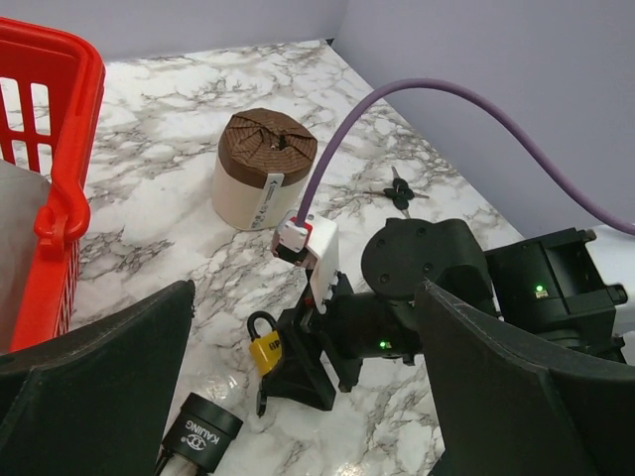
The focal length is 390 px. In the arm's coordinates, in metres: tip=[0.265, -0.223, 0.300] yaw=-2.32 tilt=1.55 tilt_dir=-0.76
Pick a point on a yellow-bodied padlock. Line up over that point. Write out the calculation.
Yellow-bodied padlock: pixel (265, 347)
Going straight down, the gripper lands at: (211, 434)
Error right in the picture ≈ 0.038 m
Error up in the picture ≈ 0.079 m
Picture right, in the arm's axes = (cos(yaw), sin(yaw)) = (cos(-2.32), sin(-2.32)) = (-0.681, -0.732)
Picture up, in the arm's axes = (-sin(yaw), cos(yaw)) = (0.732, -0.681)
Move = error right · picture right + error up · picture up = 0.038 · (-0.681, -0.732) + 0.079 · (0.732, -0.681) = (0.032, -0.082) m
New position = tip + move = (0.265, -0.223) + (0.032, -0.082) = (0.297, -0.305) m
Distance to move = √(0.032² + (-0.082)²) = 0.088 m
Already lined up (within 0.02 m)? 0.088 ≥ 0.02, so no
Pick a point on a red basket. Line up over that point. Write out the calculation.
Red basket: pixel (45, 57)
Going straight down, the gripper lands at: (211, 434)
Error right in the picture ≈ -0.158 m
Error up in the picture ≈ 0.159 m
Picture right, in the arm's axes = (cos(yaw), sin(yaw)) = (cos(-2.32), sin(-2.32)) = (-0.681, -0.732)
Picture up, in the arm's axes = (-sin(yaw), cos(yaw)) = (0.732, -0.681)
Move = error right · picture right + error up · picture up = -0.158 · (-0.681, -0.732) + 0.159 · (0.732, -0.681) = (0.224, 0.007) m
New position = tip + move = (0.265, -0.223) + (0.224, 0.007) = (0.489, -0.216) m
Distance to move = √(0.224² + 0.007²) = 0.224 m
Already lined up (within 0.02 m)? 0.224 ≥ 0.02, so no
